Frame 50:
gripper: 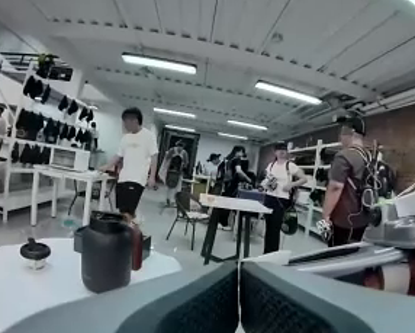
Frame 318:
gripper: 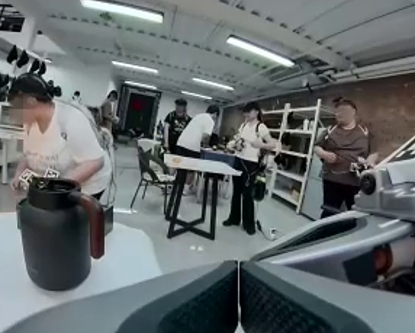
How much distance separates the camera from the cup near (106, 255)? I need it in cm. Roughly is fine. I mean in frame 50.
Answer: 50 centimetres
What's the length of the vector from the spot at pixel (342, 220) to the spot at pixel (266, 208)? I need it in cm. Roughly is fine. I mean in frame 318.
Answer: 353 centimetres
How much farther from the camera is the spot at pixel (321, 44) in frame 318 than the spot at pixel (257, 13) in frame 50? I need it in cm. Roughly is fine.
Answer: 83 centimetres
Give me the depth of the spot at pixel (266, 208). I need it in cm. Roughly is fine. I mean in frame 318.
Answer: 351 centimetres
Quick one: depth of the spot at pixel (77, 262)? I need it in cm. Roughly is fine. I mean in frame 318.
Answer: 37 centimetres
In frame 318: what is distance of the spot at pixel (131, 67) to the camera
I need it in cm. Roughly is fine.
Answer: 479 centimetres
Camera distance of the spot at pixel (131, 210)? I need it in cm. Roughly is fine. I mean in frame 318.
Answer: 257 centimetres
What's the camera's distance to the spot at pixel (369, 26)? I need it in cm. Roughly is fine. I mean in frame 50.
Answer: 175 centimetres
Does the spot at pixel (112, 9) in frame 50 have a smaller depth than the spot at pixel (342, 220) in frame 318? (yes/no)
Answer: No
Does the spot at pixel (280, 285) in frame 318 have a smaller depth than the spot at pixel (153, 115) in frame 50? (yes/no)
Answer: Yes
